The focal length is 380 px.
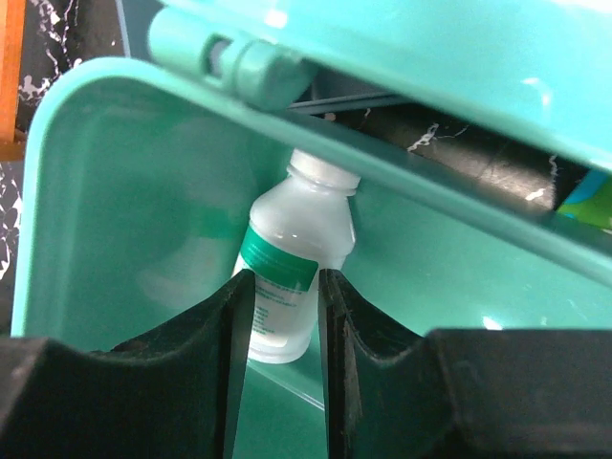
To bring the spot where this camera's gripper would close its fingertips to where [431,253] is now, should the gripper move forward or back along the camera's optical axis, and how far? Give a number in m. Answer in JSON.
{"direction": "forward", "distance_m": 0.020}

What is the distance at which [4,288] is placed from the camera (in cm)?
28.5

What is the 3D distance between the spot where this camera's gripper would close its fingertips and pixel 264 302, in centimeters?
1.5

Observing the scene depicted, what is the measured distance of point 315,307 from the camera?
162 mm

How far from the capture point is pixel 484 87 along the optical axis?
51mm

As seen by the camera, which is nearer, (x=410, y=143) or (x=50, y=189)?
(x=50, y=189)

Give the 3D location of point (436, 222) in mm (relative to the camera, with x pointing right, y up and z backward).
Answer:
(57, 5, -166)

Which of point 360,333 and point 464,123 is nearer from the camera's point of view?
point 360,333

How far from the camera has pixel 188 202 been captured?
4.56 inches

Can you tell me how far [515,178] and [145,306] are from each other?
14.8cm

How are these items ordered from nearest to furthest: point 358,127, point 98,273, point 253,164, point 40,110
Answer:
point 40,110 → point 98,273 → point 253,164 → point 358,127

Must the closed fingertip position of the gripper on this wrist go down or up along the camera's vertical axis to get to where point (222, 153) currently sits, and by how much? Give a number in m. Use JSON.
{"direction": "up", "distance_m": 0.042}

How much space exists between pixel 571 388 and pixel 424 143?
5.65 inches

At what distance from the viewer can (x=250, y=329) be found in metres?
0.133

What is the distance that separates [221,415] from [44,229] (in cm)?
5.4

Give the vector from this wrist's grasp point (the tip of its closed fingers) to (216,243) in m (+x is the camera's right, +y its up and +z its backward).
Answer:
(-0.027, 0.013, 0.003)

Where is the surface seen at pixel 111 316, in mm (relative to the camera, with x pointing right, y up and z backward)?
(-56, -24, -107)

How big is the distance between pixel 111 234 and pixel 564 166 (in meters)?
0.161

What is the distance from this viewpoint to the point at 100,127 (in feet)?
0.235

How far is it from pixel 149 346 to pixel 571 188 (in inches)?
6.27

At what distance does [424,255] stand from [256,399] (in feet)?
0.379

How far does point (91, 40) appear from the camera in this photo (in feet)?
0.680

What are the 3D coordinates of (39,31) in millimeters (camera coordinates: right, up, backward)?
(-154, 116, -215)

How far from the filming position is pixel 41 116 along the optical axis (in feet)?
0.213

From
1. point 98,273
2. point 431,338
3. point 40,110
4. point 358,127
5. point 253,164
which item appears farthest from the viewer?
point 358,127

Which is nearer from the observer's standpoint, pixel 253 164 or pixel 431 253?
pixel 253 164

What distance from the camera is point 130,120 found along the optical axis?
0.075 m
